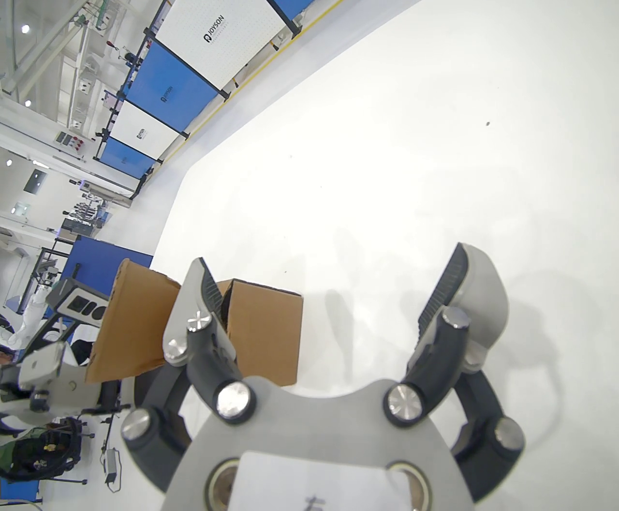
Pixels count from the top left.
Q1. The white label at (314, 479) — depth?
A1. Approximately 0.044 meters

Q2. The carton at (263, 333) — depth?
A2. Approximately 0.195 meters

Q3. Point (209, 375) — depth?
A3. Approximately 0.064 meters

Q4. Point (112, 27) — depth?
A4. Approximately 3.377 meters

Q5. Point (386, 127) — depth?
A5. Approximately 0.256 meters

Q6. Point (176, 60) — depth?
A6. Approximately 3.016 meters

